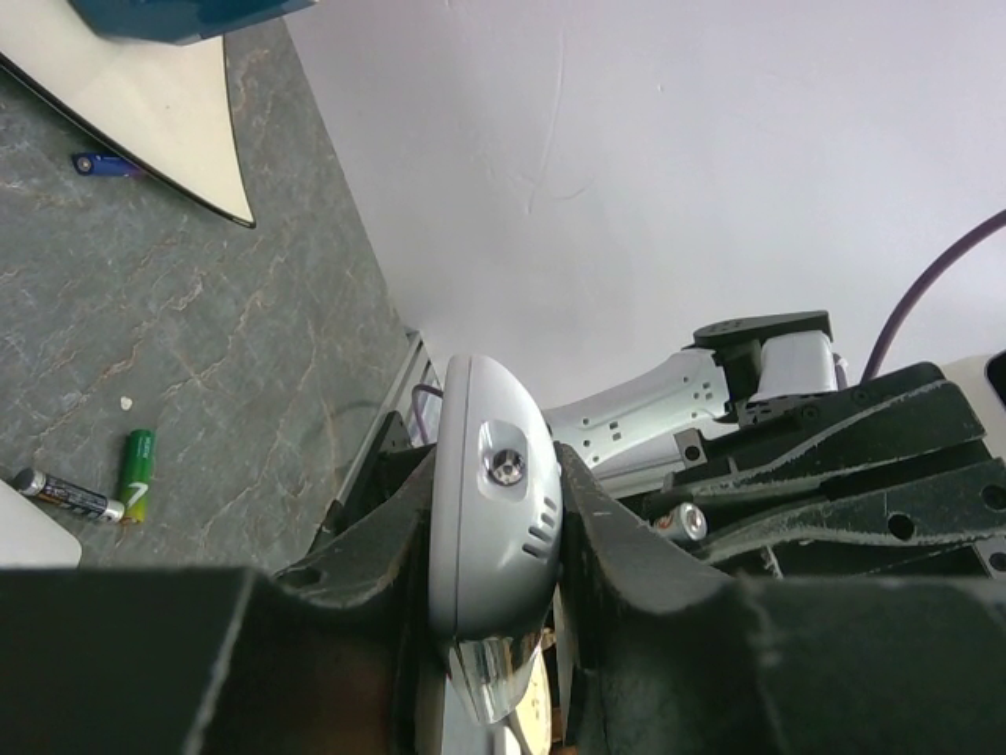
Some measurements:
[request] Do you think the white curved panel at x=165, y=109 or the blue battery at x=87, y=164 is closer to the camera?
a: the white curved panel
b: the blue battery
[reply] b
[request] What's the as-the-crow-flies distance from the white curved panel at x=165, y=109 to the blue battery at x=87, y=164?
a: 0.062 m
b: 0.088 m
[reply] b
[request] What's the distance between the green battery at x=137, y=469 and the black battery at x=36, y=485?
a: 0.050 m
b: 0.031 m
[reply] a
